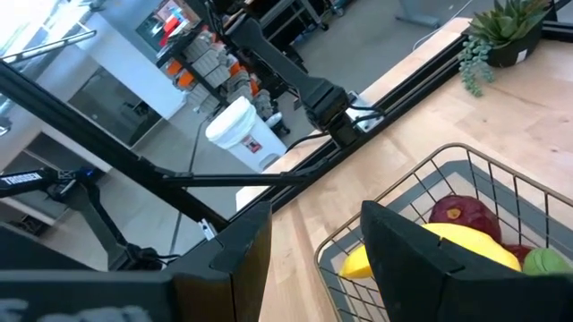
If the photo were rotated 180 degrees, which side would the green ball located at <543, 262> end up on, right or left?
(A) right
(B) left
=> B
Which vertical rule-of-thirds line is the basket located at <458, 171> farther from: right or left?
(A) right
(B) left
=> B
